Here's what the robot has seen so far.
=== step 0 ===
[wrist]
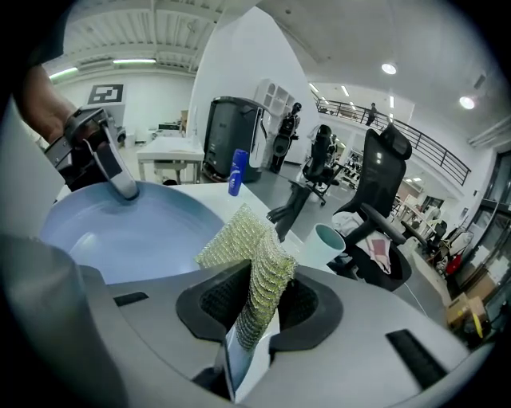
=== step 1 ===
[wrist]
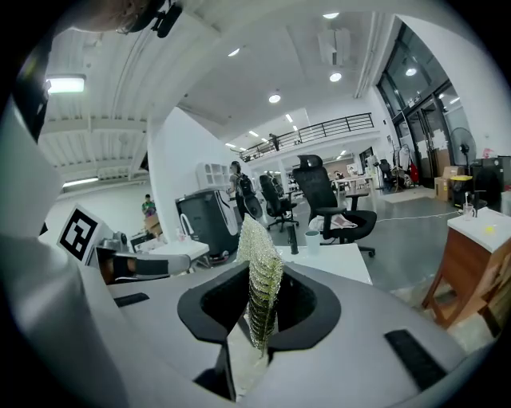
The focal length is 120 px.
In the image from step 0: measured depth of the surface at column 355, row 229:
0.47 m.
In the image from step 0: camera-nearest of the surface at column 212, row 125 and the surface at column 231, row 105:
The surface at column 231, row 105.
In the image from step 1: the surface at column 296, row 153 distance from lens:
5.48 m.
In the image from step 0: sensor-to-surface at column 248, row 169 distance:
1.61 m.
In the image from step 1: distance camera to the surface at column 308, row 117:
4.83 m.
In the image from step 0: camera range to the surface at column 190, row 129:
1.28 m.
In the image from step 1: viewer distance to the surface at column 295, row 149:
5.42 m.
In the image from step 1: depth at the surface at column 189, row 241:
1.13 m.
